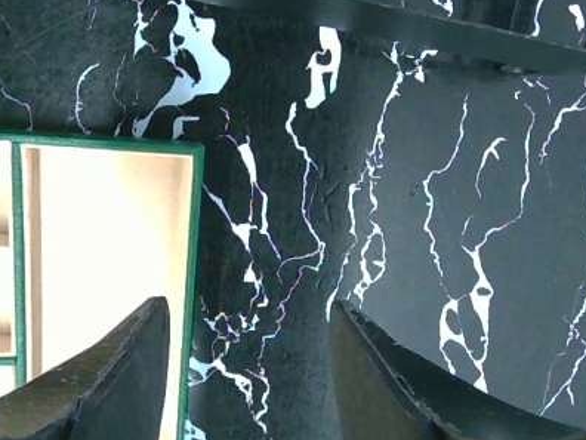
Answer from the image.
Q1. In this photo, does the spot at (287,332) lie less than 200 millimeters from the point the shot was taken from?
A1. No.

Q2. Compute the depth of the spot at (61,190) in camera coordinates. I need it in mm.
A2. Roughly 227 millimeters.

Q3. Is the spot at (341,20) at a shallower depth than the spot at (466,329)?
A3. Yes.

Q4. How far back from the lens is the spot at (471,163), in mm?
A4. Roughly 265 millimeters.

